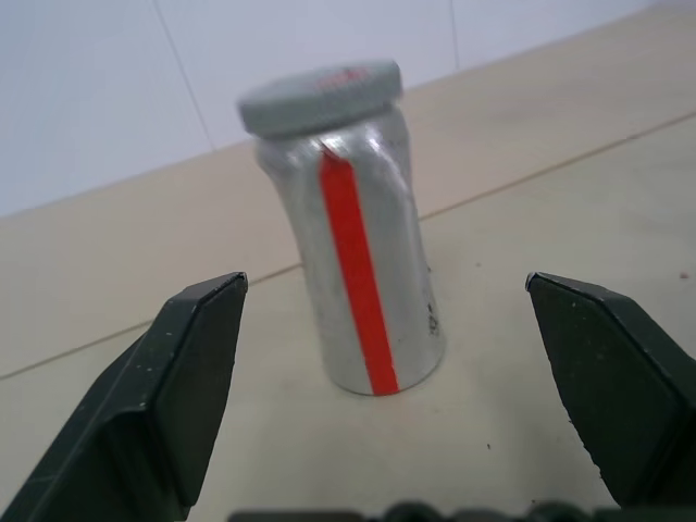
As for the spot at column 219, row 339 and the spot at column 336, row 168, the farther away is the spot at column 336, row 168.
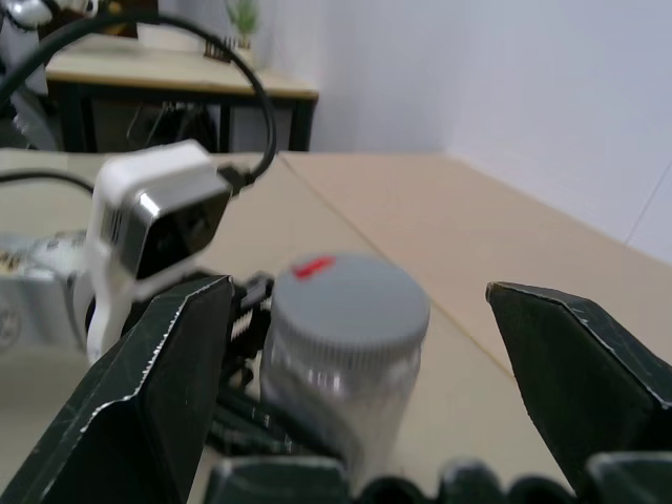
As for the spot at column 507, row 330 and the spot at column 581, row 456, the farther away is the spot at column 507, row 330.
